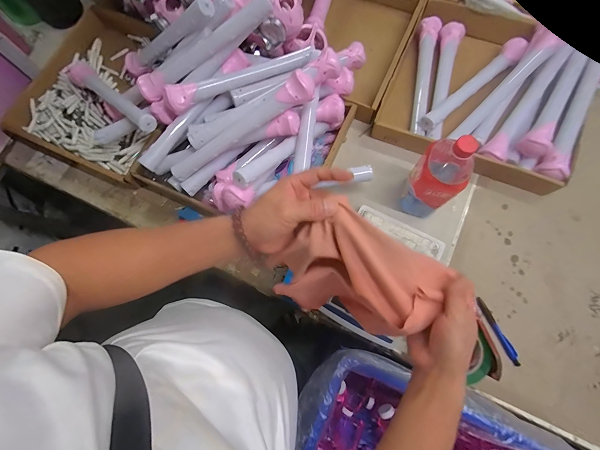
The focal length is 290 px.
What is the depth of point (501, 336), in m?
0.532
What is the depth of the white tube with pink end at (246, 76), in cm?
55.6
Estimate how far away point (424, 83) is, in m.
0.649
